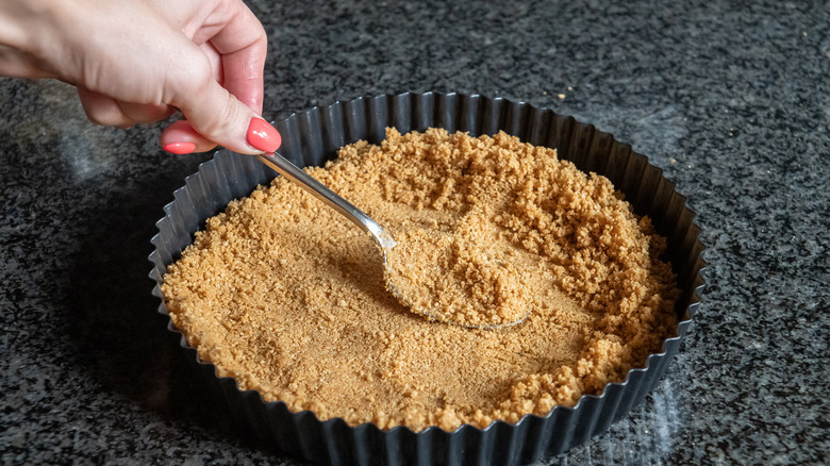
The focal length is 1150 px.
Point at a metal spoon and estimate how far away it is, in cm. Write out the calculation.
Position in the image: (362, 225)
Edges: (272, 152), (500, 327)
Size in pixels = √((500 - 272)² + (327 - 152)²) = 287 px
True size ≈ 12.5 cm
Distance from the camera = focal length × true size / size in pixels = 1150 × 12.5 / 287 = 50.1 cm
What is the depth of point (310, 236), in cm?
51.9
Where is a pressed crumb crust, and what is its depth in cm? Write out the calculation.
Position in the image: (392, 354)
Edges: (166, 299), (673, 278)
Size in pixels = √((673 - 166)² + (299 - 278)²) = 507 px
True size ≈ 21.6 cm
Distance from the camera = focal length × true size / size in pixels = 1150 × 21.6 / 507 = 49.0 cm
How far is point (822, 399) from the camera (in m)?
0.47
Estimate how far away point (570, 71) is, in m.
0.65
